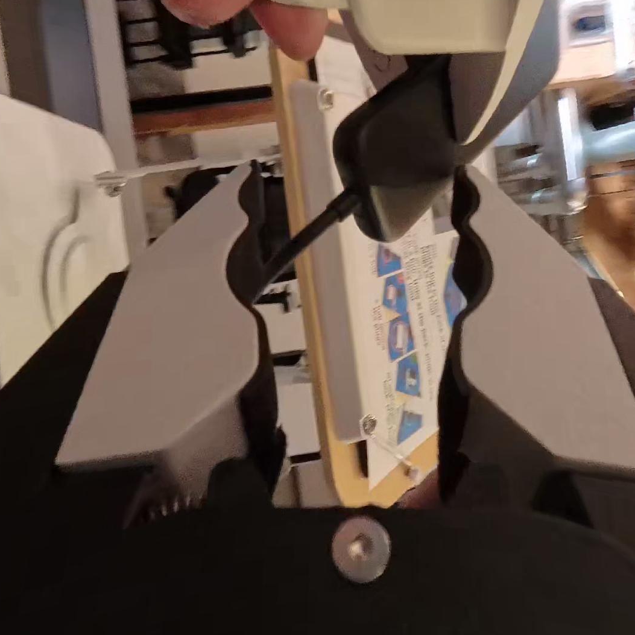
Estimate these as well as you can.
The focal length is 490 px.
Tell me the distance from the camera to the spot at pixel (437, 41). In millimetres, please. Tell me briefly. It's about 94 mm away.
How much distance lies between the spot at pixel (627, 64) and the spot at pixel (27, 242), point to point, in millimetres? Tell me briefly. Around 2786 mm.
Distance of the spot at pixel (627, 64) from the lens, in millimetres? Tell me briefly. Somewhere near 2104 mm.
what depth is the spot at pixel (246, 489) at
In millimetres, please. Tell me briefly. Its depth is about 64 mm.
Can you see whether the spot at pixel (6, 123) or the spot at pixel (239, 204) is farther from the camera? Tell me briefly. Probably the spot at pixel (6, 123).
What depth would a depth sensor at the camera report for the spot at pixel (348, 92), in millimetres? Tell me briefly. Approximately 285 mm.
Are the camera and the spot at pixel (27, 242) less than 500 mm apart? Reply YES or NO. YES
